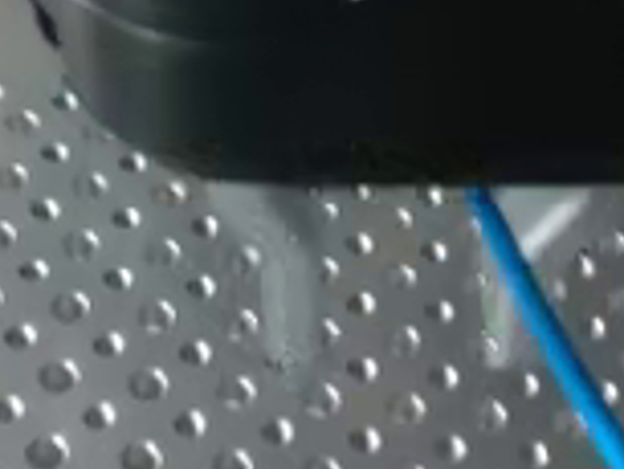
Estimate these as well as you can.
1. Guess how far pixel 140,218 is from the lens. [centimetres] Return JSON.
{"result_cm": 31.2}
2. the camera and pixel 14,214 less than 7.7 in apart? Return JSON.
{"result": false}
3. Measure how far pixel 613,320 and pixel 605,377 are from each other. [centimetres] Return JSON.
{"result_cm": 1.8}
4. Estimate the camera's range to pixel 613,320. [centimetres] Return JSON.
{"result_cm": 31.4}
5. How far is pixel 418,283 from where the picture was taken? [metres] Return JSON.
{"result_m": 0.312}
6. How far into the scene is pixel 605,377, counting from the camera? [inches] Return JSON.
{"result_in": 11.9}
